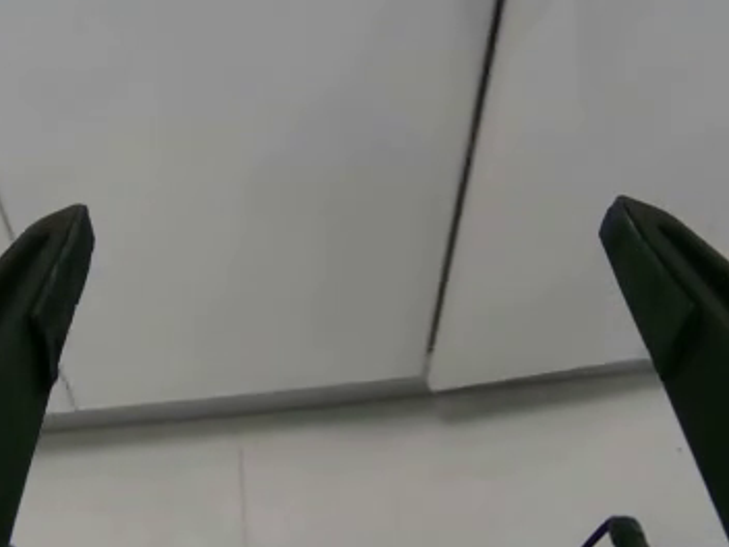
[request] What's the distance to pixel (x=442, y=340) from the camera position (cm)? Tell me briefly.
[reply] The distance from the camera to pixel (x=442, y=340) is 71.2 centimeters.
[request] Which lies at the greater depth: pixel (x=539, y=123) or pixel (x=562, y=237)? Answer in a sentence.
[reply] Comparing pixel (x=539, y=123) with pixel (x=562, y=237), the object at greater depth is pixel (x=562, y=237).
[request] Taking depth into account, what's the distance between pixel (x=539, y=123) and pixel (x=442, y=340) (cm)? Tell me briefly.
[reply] The distance of pixel (x=539, y=123) from pixel (x=442, y=340) is about 26.2 centimeters.
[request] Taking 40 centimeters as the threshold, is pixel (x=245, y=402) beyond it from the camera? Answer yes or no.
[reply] yes
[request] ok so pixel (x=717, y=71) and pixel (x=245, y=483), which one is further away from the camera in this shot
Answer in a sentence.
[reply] Of pixel (x=717, y=71) and pixel (x=245, y=483), the one farther from the camera is pixel (x=245, y=483).
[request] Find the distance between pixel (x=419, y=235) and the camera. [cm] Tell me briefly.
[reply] The image puts pixel (x=419, y=235) at a depth of 61.2 centimeters.
